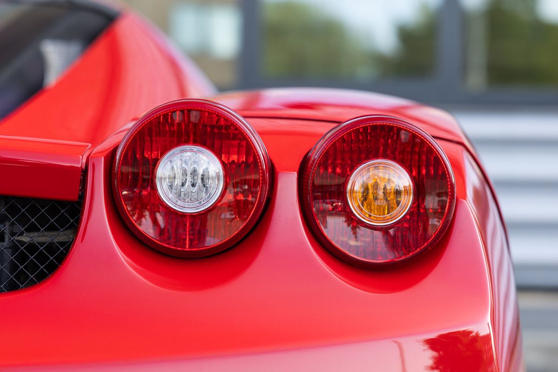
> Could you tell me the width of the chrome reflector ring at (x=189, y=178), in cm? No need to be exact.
Approximately 7 centimeters.
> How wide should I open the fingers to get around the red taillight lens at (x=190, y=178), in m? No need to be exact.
Approximately 0.15 meters.
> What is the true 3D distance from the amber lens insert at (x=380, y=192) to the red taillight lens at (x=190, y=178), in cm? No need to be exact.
Approximately 18 centimeters.
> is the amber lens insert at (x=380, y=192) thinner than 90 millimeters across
Yep.
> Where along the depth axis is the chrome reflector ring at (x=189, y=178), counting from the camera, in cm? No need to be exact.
Approximately 82 centimeters.
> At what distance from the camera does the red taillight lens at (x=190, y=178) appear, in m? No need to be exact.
Approximately 0.82 meters.
